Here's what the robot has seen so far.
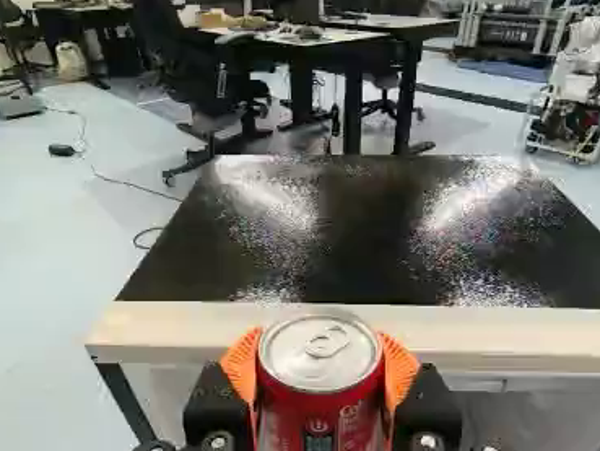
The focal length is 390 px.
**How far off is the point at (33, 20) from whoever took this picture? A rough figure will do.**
17 ft

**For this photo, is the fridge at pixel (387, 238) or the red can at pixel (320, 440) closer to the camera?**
the red can

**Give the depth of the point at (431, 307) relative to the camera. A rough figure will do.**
1 ft

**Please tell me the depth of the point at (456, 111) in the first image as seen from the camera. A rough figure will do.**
12 ft

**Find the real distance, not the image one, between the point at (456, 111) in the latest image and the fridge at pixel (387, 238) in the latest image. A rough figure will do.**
12 ft

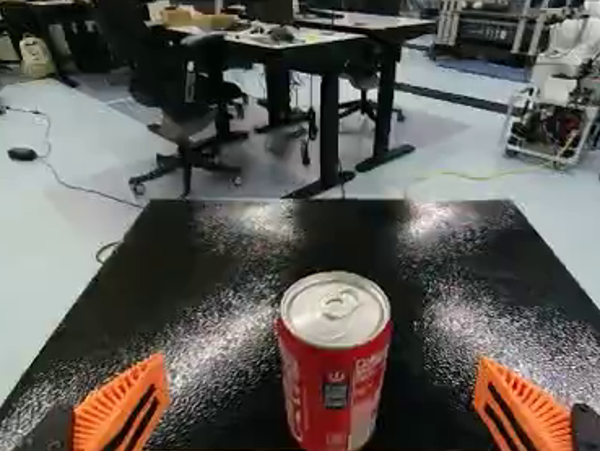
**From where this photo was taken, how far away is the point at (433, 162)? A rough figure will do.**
9 ft

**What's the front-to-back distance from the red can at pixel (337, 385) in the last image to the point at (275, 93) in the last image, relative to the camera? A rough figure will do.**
11 ft

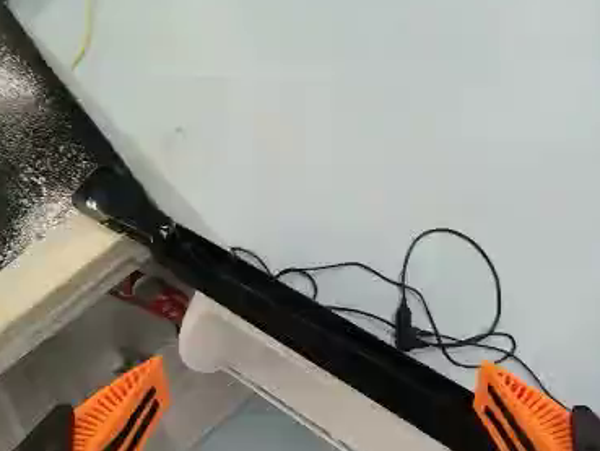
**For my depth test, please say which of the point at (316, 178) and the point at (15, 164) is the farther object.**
the point at (316, 178)

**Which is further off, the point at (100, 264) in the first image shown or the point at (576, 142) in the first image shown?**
the point at (576, 142) in the first image shown

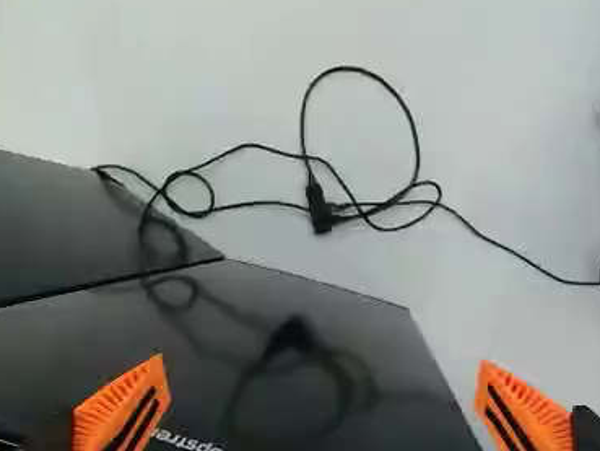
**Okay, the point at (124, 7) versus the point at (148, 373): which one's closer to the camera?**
the point at (148, 373)

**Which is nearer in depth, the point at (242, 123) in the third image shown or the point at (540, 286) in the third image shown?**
the point at (540, 286) in the third image shown

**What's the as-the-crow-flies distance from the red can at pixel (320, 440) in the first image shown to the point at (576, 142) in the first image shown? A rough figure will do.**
10 ft

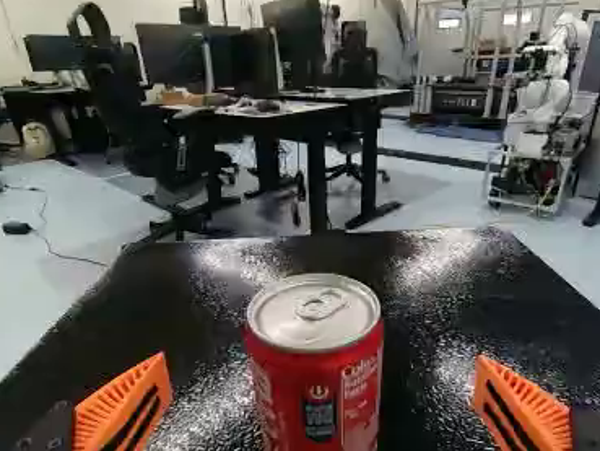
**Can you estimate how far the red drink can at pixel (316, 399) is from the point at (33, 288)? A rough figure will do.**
8 ft

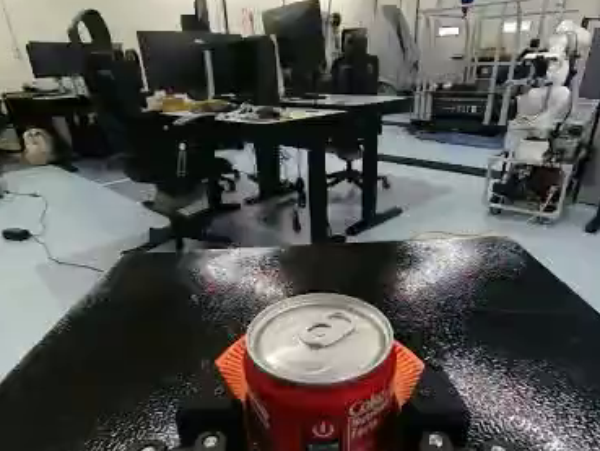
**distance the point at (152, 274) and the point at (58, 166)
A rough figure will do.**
18 ft

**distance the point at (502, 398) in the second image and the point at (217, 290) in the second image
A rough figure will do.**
1 ft

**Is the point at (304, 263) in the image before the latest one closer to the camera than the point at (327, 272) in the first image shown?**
no

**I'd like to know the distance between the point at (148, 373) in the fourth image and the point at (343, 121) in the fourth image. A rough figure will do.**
3 ft

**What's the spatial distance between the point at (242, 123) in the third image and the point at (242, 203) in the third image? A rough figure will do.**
1 ft

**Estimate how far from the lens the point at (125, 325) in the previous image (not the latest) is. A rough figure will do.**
1 ft

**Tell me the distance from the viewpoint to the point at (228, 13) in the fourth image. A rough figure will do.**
3 ft

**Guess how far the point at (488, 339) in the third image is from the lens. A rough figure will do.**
3 ft

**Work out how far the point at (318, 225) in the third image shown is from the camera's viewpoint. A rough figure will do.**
4 ft

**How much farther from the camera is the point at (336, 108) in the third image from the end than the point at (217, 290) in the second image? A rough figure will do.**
2 ft

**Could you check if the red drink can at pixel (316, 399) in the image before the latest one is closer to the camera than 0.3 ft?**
no

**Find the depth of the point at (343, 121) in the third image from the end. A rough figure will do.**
3 ft

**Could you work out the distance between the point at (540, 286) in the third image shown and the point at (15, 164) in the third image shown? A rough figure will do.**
4 ft

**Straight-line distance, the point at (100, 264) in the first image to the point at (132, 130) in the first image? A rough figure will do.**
7 ft

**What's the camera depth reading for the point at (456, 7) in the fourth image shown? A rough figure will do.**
3 ft

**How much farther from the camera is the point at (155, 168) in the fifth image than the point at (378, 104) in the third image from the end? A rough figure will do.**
4 ft

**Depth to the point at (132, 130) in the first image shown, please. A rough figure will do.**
11 ft

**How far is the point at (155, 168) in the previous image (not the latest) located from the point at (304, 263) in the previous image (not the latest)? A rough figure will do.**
6 ft

